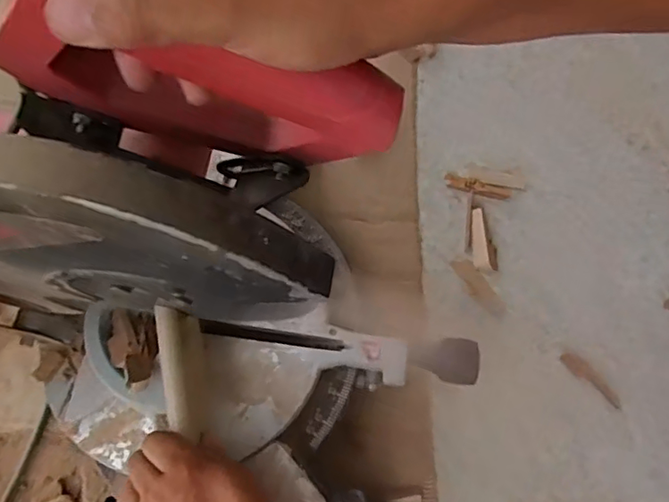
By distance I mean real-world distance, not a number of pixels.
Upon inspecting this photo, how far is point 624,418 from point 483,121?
34.4 cm

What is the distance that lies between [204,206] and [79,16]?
85mm

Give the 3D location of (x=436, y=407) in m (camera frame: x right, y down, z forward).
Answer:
(0.098, 0.151, 0.548)

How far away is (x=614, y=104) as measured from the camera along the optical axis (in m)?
0.65

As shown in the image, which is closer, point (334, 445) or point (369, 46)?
point (369, 46)

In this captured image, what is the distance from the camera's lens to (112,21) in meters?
0.20

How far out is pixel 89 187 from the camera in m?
0.23

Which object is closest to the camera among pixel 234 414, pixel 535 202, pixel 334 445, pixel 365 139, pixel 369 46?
pixel 369 46

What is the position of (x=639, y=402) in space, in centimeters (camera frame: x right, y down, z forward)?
(29.0, 14.4, 54.0)

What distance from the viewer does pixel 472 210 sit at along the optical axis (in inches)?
24.20

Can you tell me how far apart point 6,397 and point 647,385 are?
62.8 centimetres

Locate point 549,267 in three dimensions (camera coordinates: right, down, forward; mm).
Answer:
(226, 17, 594)

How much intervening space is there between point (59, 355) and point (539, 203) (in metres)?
0.50

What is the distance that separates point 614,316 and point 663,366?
0.06 meters

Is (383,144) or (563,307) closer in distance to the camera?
(383,144)

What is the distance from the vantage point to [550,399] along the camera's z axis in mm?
545

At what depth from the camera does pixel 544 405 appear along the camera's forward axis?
21.40 inches

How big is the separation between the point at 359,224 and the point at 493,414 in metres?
0.23

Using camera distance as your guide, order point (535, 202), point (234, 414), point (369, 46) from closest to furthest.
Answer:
point (369, 46), point (234, 414), point (535, 202)

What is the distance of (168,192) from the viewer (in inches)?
9.34

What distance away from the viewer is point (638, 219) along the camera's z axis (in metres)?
0.61

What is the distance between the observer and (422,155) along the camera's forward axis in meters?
0.64

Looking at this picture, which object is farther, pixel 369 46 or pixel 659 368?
pixel 659 368
